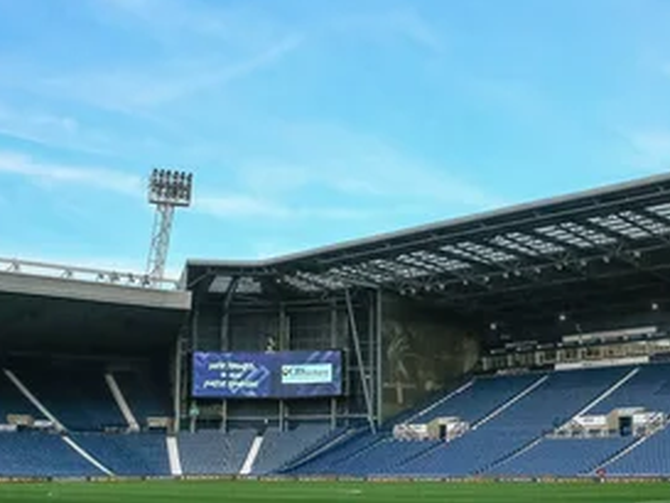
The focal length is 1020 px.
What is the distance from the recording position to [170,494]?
4040 cm

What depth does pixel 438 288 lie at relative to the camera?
66.2m

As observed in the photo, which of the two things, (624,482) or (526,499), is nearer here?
(526,499)

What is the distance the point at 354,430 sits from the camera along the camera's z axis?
71674 millimetres

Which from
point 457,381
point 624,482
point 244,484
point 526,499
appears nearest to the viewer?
point 526,499

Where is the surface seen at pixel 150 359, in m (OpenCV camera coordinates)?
(-14.00, 8.41, 81.44)

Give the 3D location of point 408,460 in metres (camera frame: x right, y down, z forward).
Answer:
(4.54, 12.88, 62.48)

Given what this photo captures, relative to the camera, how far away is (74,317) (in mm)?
70132

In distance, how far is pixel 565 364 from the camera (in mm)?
70378

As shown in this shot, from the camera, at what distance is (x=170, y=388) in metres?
77.9

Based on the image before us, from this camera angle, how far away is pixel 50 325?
70.9 metres

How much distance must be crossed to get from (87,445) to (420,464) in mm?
23850

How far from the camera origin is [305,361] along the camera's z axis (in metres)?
72.7

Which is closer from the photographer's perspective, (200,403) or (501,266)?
(501,266)

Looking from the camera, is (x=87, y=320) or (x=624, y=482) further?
(x=87, y=320)

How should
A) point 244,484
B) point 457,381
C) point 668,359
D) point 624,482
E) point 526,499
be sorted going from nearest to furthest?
point 526,499
point 624,482
point 244,484
point 668,359
point 457,381

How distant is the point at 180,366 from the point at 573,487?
4045 cm

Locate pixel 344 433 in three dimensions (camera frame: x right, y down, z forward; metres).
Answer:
(0.73, 12.74, 71.64)

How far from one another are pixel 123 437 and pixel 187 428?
15.8ft

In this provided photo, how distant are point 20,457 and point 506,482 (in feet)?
106

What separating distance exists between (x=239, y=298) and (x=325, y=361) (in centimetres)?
833

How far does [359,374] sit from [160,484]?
20.6 meters

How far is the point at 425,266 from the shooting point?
61085 millimetres
